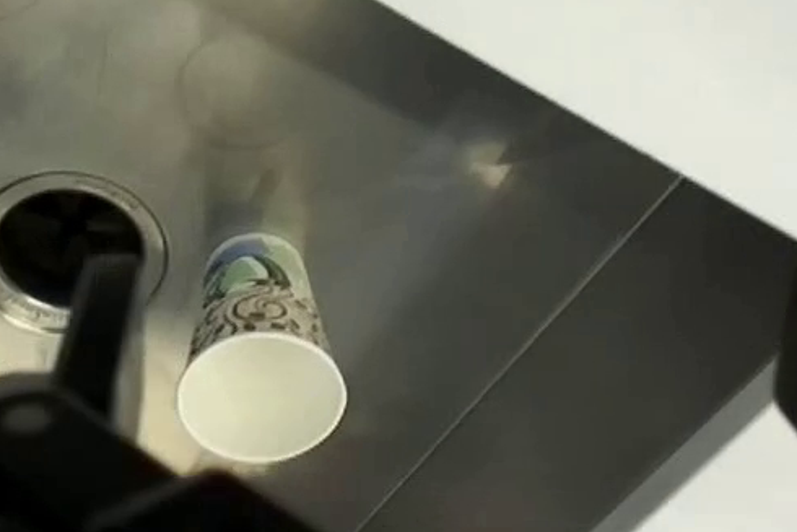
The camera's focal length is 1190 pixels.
What's the end-to-end length of the cup? Report lengths in cm. No need to be exact. Spell it out. twelve centimetres
For this image, determine the depth of the cup. Report lengths in cm. No need to be exact. Spell it out. sixty-six centimetres
will need to grip the cup, how wide is it
Report lengths in cm. No need to be exact. Spell it out. eight centimetres
Compute the norm of the vector from the cup at [259, 392] to the drain at [64, 218]. Report lengths in cm. No need to be exact. Spell it out. fifteen centimetres
how far away is the drain at [64, 218] from the camera in this shot
Report lengths in cm. No need to be exact. Spell it out. sixty-nine centimetres
